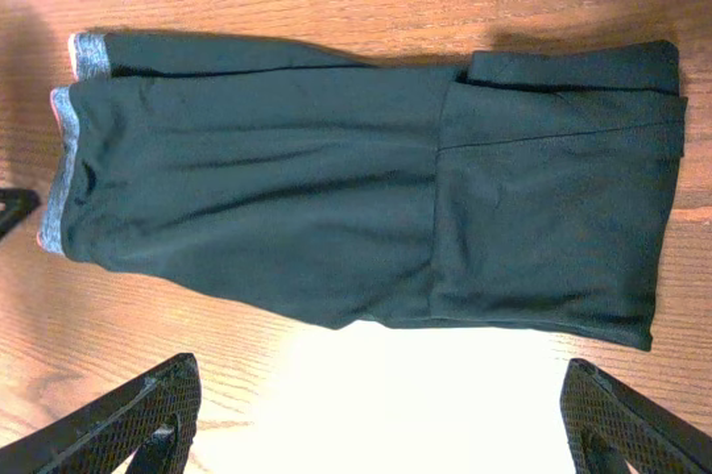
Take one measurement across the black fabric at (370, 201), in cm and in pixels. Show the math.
Physical size ≈ 17.1 cm
Edge pixels: (363, 317), (379, 69)
Apparent size = √((379 - 363)² + (317 - 69)²) = 249 px
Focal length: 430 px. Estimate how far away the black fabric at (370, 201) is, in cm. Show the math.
Depth = focal length × physical size / apparent size = 430 × 17.1 / 249 = 29.5 cm
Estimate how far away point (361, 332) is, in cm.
32.1
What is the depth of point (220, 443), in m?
0.378
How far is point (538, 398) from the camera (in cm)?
28.1
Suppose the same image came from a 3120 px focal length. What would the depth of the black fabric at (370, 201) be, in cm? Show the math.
Depth = focal length × physical size / apparent size = 3120 × 17.1 / 249 = 214.3 cm
